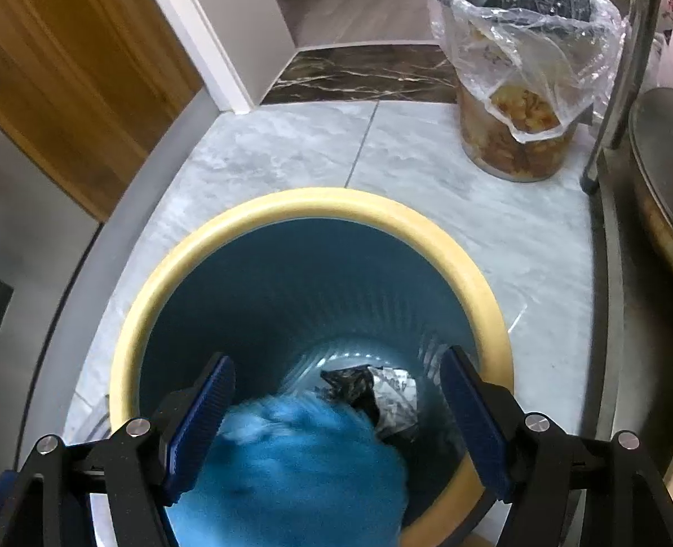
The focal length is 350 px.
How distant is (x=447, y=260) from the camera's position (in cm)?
19.8

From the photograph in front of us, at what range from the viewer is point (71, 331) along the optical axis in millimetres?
543

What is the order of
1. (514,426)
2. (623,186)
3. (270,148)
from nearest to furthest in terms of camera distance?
1. (514,426)
2. (623,186)
3. (270,148)

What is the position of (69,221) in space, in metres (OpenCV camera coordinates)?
(-0.503, -0.094, 0.505)

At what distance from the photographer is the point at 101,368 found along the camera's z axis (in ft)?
1.830

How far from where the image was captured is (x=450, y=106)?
626mm

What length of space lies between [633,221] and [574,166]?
229 mm

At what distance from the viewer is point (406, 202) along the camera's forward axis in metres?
0.543

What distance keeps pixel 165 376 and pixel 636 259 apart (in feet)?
1.607

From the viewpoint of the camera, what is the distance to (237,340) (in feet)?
1.058

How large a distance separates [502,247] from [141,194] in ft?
2.341

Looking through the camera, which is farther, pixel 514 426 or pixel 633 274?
pixel 633 274

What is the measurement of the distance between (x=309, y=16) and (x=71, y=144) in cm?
100.8

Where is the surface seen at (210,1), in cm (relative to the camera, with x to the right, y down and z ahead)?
(-27.6, -58.8, 54.4)

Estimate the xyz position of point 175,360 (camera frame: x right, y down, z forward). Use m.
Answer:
(-0.130, 0.071, 0.253)

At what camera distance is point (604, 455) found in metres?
0.062

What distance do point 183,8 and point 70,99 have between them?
12.21 inches

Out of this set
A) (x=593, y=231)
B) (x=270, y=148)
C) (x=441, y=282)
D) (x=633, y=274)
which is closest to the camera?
(x=441, y=282)

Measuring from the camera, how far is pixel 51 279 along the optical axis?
1.592 feet

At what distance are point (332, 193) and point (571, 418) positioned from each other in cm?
39.4

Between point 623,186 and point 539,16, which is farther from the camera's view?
point 623,186

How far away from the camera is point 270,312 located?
336mm

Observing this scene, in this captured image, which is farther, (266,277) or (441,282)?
(266,277)
